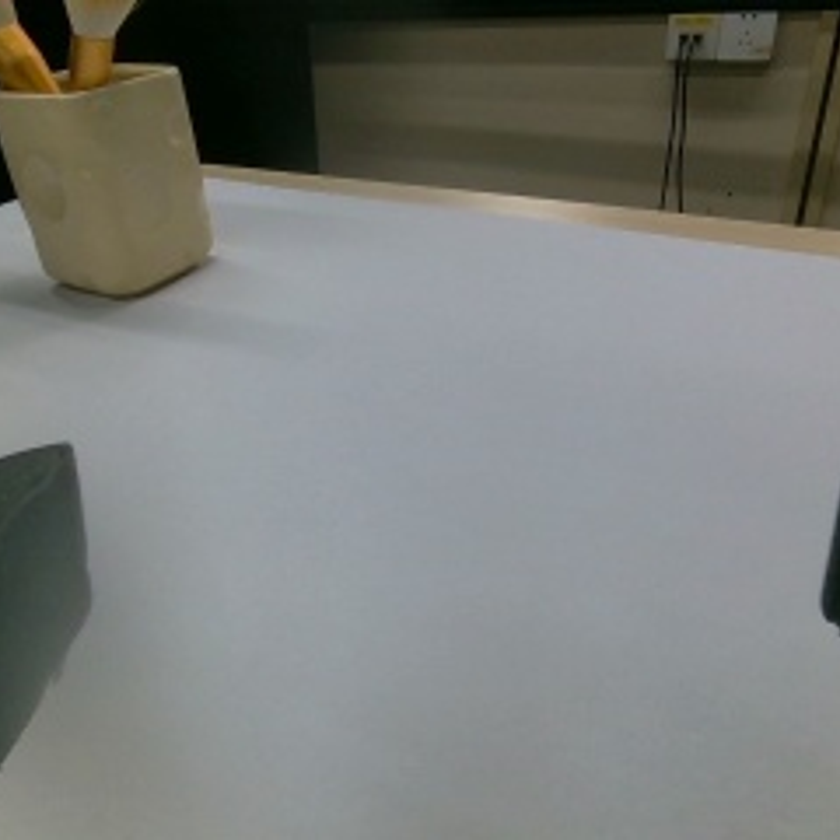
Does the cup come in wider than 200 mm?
no

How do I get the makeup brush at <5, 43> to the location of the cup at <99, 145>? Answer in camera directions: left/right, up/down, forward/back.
51 mm right, 54 mm down and 6 mm back

